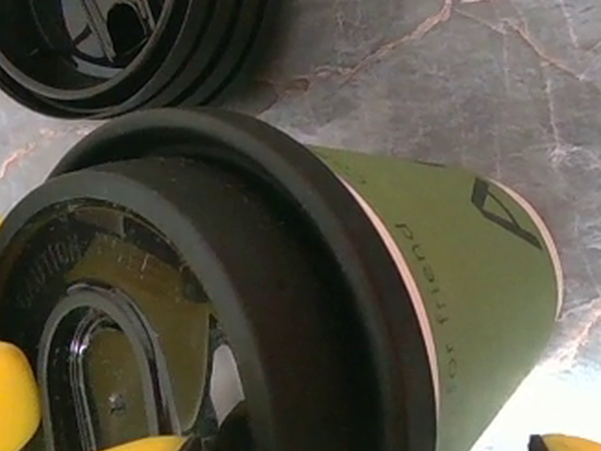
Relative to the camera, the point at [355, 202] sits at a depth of 10 centimeters.
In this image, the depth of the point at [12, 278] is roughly 13 centimeters.
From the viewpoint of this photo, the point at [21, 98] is 22 centimeters away.
